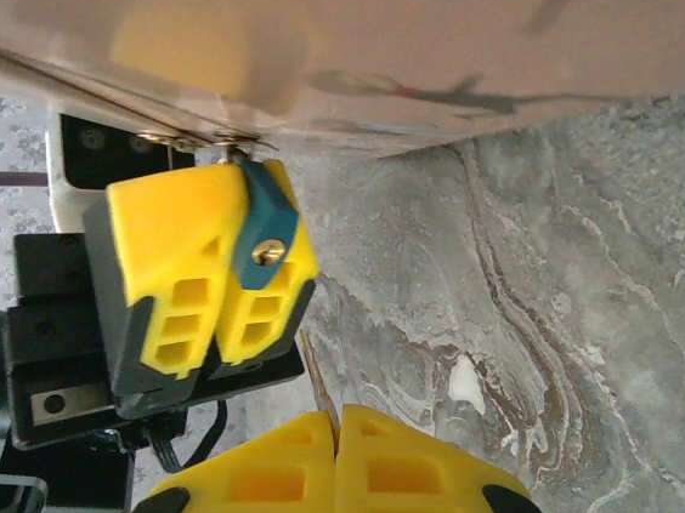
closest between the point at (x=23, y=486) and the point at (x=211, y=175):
the point at (x=211, y=175)
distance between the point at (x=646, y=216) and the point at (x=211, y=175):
10.0 centimeters
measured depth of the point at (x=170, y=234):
11.4 centimeters
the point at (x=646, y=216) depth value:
10.4 centimeters
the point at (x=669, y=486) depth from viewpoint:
9.8 centimeters
